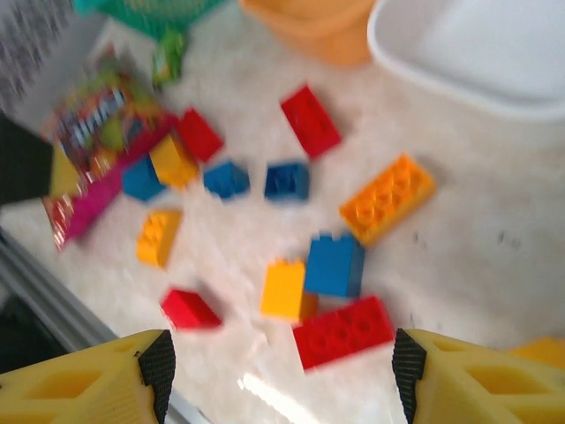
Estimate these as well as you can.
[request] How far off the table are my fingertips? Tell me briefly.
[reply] The drop is 6.5 in.
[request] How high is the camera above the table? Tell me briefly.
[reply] It's 10.0 in up.
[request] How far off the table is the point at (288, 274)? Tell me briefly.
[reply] Its height is 1.2 in.
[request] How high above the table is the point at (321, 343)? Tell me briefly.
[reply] Its height is 0.9 in.
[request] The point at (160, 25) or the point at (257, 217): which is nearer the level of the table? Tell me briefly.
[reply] It's the point at (257, 217).
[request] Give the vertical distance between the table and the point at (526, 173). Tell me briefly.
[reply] It's 0.0 in up.
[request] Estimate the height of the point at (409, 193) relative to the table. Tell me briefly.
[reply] Its height is 0.7 in.
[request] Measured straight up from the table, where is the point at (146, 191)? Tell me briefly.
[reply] Its height is 0.7 in.
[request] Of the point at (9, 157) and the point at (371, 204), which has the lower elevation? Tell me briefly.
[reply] The point at (371, 204) is lower.
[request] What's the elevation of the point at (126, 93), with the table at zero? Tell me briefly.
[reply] It's 1.5 in up.
